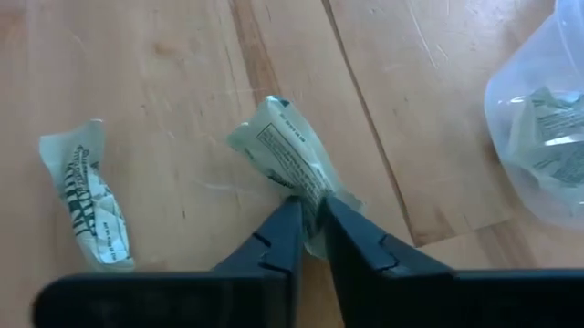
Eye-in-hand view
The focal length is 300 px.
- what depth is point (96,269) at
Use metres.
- Approx. 0.090 m.
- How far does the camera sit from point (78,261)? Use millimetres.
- Approx. 100 mm.
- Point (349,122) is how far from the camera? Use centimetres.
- Approx. 12.0 cm.
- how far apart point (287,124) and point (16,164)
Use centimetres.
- Approx. 10.0 cm.
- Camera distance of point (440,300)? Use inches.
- Approx. 1.7 in.
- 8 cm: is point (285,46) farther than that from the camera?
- Yes.
